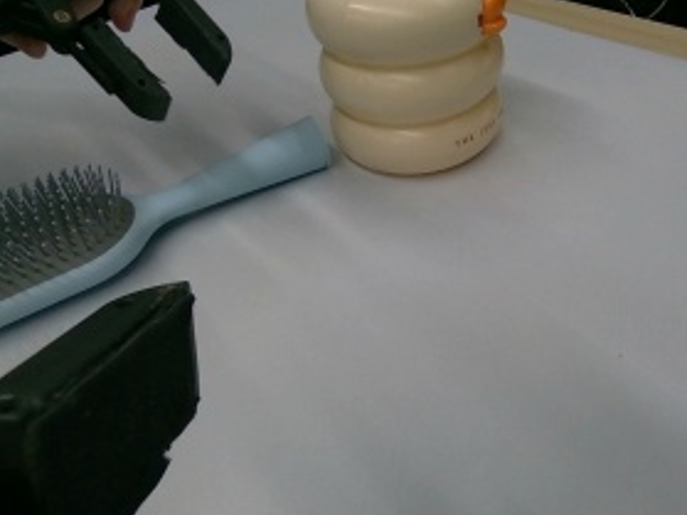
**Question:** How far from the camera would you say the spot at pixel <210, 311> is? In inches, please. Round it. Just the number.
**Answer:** 10

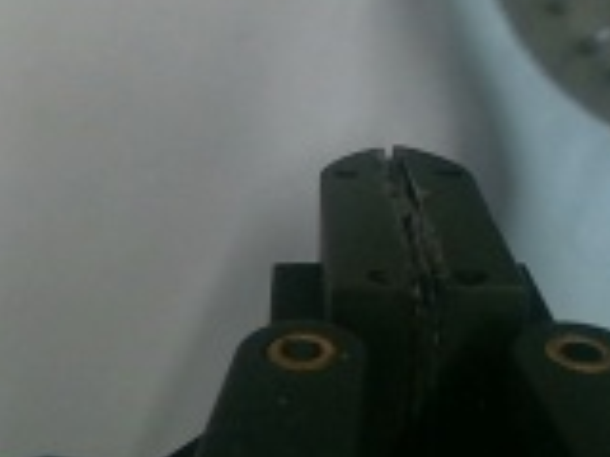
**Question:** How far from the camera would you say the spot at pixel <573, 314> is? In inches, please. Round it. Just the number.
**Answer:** 4

